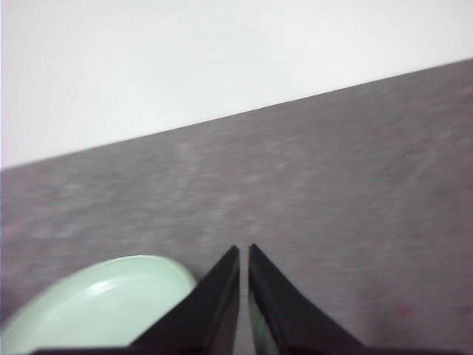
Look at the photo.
To bring the tool in line with the plate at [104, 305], nudge it left.
The forward distance from the fingertips along the tool axis to the plate is 15 cm.
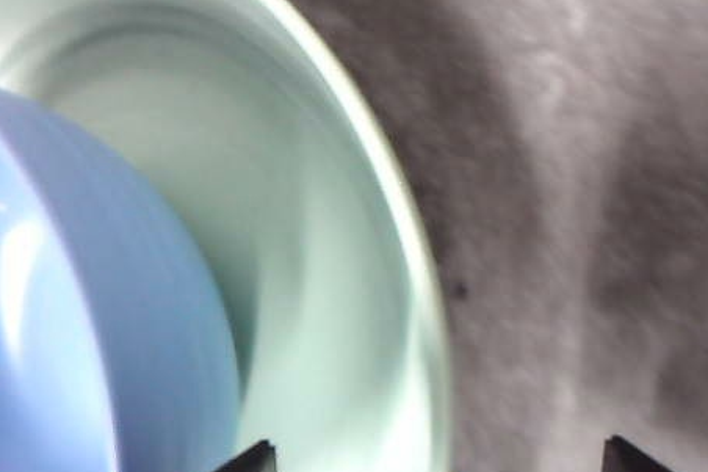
To bring the tool in line with the blue bowl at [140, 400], nudge it left.
